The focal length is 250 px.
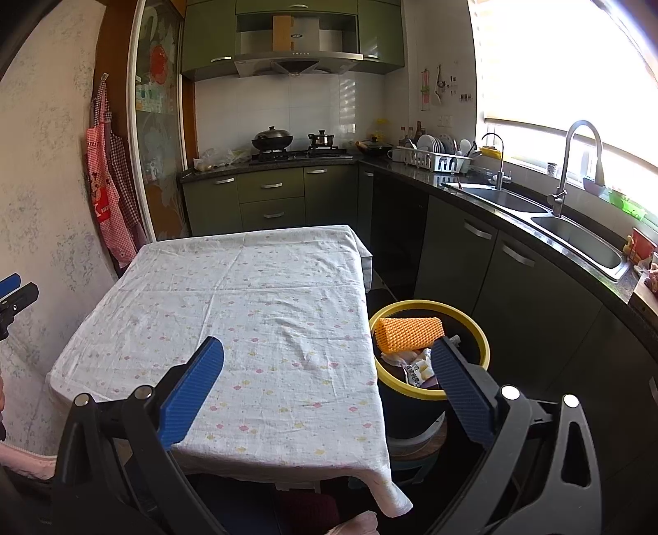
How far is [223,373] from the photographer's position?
29.8 centimetres

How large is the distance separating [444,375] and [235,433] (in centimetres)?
24.2

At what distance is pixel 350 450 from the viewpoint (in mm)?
211

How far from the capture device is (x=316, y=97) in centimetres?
182.6

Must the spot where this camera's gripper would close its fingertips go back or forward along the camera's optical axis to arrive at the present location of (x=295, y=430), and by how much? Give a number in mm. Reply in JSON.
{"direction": "forward", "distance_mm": 104}

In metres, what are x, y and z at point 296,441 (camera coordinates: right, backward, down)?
(-0.031, -0.221, 0.182)

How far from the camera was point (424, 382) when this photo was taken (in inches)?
15.07

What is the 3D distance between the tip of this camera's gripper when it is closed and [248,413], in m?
0.20

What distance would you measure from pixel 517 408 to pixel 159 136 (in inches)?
68.34

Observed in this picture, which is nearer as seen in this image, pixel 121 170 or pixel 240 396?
pixel 240 396

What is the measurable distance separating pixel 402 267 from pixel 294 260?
0.89 m

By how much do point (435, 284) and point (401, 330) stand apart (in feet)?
2.29

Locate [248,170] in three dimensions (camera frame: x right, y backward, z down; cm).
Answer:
(-52.8, -156.7, -66.8)

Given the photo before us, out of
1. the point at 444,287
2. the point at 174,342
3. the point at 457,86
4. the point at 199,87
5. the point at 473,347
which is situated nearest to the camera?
the point at 174,342

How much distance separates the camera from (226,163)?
5.721 ft

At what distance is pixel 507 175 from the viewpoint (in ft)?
3.28

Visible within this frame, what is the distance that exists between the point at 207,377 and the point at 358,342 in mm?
285

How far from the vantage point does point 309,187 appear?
5.607 ft

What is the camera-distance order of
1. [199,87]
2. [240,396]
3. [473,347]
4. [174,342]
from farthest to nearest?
[199,87] > [473,347] > [174,342] > [240,396]

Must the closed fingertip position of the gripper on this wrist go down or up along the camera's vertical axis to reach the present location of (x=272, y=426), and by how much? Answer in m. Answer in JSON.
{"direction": "down", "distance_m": 0.138}

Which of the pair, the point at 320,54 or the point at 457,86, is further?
the point at 320,54

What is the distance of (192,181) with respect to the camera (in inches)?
58.99

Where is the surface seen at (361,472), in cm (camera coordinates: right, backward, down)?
(3.7, -19.7, 21.0)

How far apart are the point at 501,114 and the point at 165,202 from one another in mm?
2062

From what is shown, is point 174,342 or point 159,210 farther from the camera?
point 159,210

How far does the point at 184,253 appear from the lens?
0.60 meters

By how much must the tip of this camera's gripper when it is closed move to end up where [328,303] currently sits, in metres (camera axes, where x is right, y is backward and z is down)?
(0.004, -0.296, 0.022)
